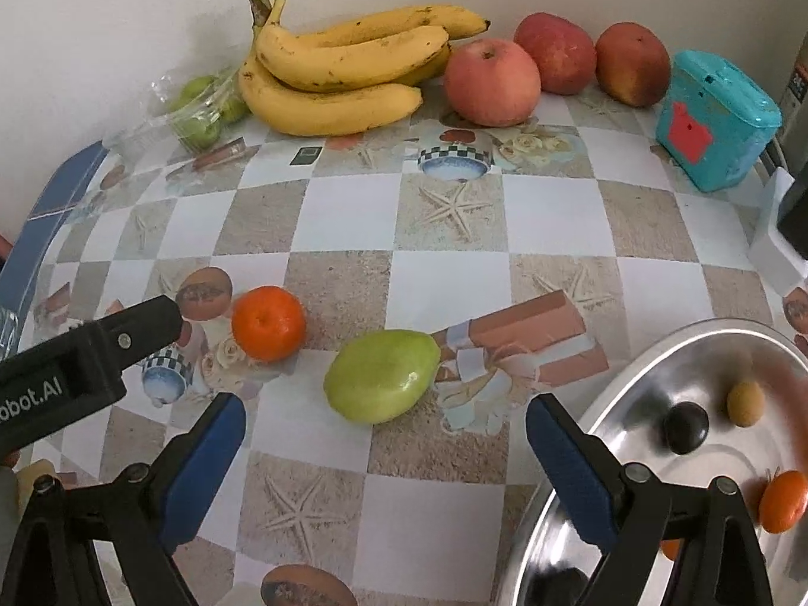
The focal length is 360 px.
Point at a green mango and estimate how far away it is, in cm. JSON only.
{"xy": [382, 371], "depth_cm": 15.0}
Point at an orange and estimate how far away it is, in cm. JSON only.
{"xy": [267, 315], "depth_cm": 17.6}
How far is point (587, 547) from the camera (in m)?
0.121
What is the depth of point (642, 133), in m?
0.221
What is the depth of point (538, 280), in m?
0.186
